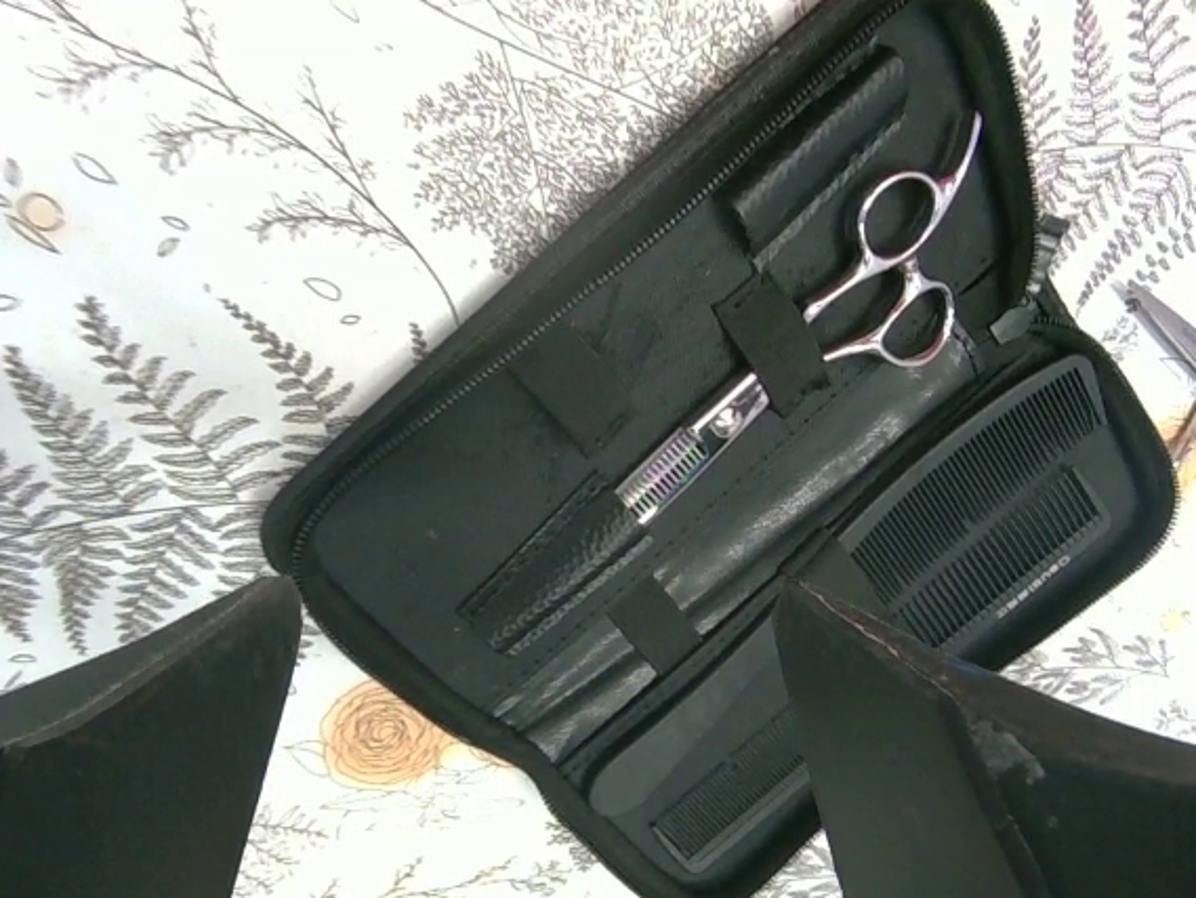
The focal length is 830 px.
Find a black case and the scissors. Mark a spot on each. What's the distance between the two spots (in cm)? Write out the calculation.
Black case: pixel (461, 545), depth ~ 21.6 cm
Scissors: pixel (871, 263), depth ~ 21.2 cm
Offset across the image ~ 12.9 cm
Depth offset = 21.6 - 21.2 = 0.4 cm
Distance = sqrt(offset across the image**2 + depth offset**2) = sqrt(12.9**2 + 0.4**2) = 12.9 cm
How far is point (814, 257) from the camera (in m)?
0.213
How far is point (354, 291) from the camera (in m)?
0.194
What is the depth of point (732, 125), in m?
0.189
